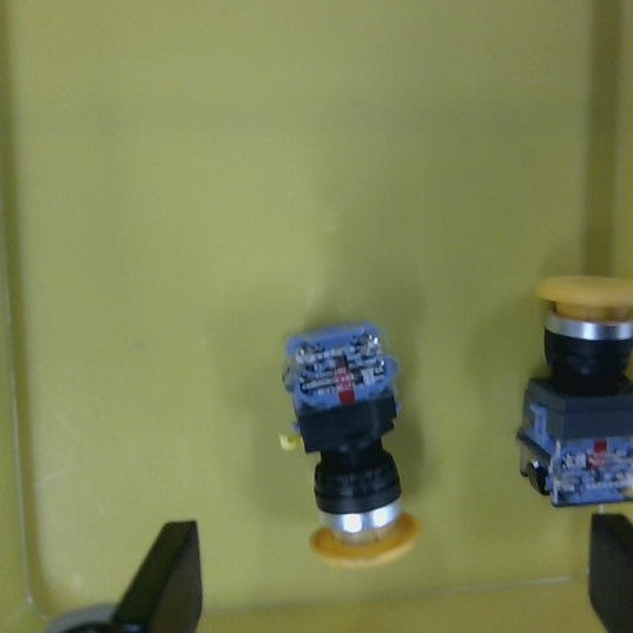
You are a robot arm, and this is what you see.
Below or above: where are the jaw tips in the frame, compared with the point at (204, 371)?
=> below
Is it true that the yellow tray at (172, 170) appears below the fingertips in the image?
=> no
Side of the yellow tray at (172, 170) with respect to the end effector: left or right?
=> left
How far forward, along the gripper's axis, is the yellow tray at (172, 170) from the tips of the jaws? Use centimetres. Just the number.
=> 6.4
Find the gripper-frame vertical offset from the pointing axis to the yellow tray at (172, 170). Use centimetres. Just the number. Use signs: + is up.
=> 9.5
